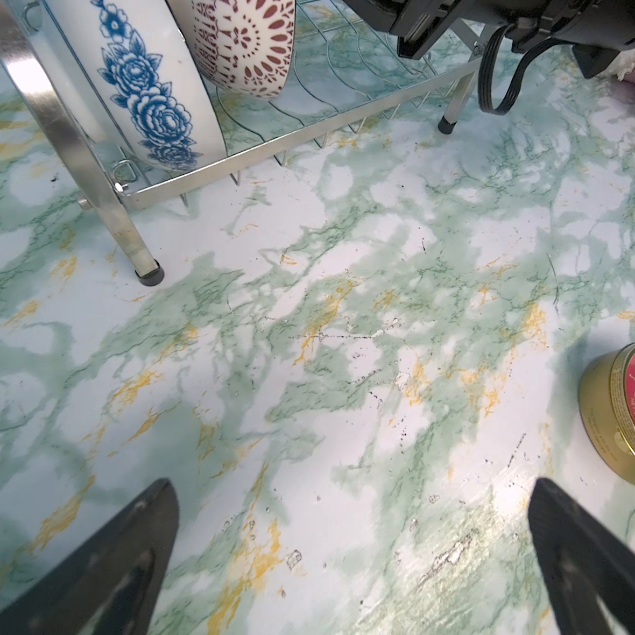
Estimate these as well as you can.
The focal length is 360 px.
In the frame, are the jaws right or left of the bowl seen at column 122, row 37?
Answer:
right
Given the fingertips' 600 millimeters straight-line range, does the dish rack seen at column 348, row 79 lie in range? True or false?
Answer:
True
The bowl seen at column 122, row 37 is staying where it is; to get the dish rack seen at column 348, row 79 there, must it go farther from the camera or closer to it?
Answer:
closer
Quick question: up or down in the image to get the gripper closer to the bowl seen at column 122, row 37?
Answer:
up
